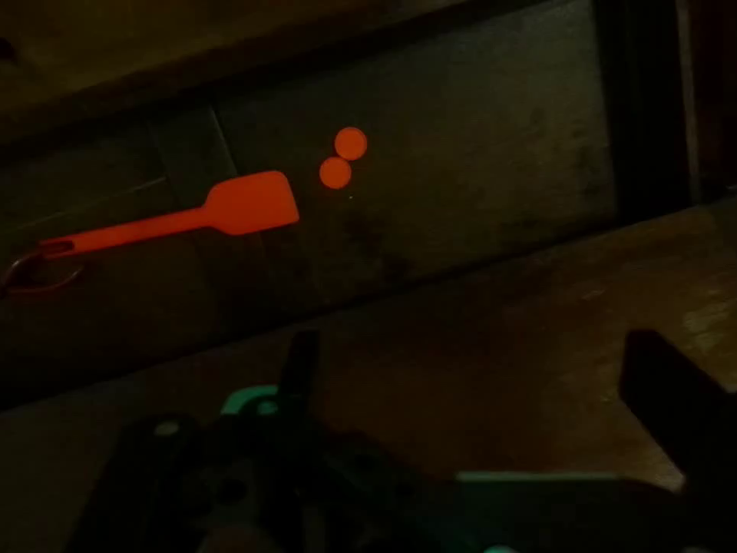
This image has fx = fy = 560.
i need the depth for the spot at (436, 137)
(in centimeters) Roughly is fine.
56 cm

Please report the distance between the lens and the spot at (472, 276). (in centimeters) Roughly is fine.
48 cm

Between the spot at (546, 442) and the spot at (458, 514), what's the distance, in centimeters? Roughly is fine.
38 cm

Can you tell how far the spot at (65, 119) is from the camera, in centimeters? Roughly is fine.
46 cm

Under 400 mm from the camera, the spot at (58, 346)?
no

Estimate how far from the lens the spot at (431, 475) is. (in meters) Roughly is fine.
0.43 m

